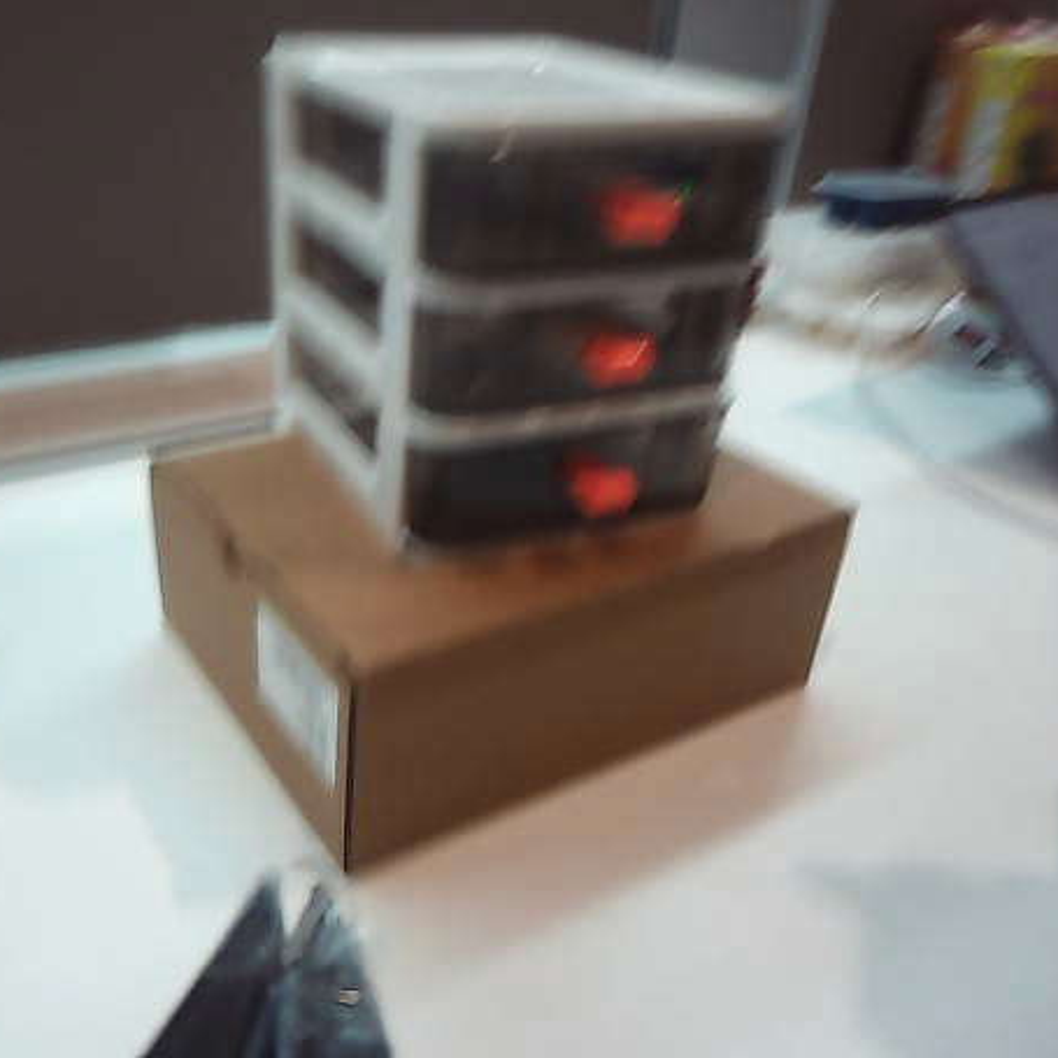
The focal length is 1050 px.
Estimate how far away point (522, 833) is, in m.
0.382
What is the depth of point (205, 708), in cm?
43.2
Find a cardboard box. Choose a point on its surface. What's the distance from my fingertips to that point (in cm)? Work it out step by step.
Where the fingertips would meet: at (293, 926), depth ≈ 9.5 cm
Cardboard box: at (415, 696), depth ≈ 33.7 cm
Ahead = object depth - fingertip depth = 33.7 - 9.5 = 24.2 cm
Right of the fingertips ≈ 1.5 cm
Down from the fingertips ≈ 2.4 cm
Distance = √(ahead² + right² + down²) = √(24.2² + 1.5² + 2.4²) = 24.4 cm
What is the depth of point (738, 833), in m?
0.386
